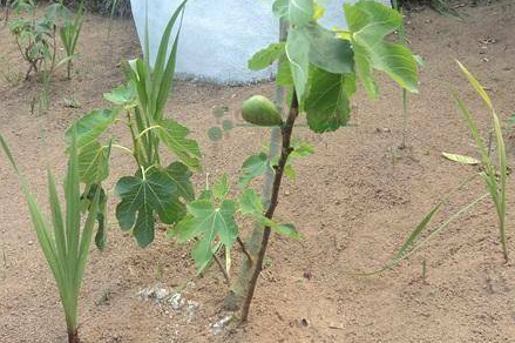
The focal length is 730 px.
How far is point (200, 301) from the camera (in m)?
0.883
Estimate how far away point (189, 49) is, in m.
1.590
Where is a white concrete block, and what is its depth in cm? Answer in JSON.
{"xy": [225, 8], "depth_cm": 152.3}
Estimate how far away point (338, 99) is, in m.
0.622
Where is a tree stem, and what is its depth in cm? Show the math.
Position in the image: (272, 206)
Edges: (244, 321), (293, 91)
Apparent size = sqrt((293 - 244)**2 + (321 - 91)**2) = 235 px
Actual size ~ 22.6 cm
Depth = focal length * actual size / apparent size = 730 * 22.6 / 235 = 70.2 cm
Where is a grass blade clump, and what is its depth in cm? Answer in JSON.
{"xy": [63, 233], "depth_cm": 76.2}
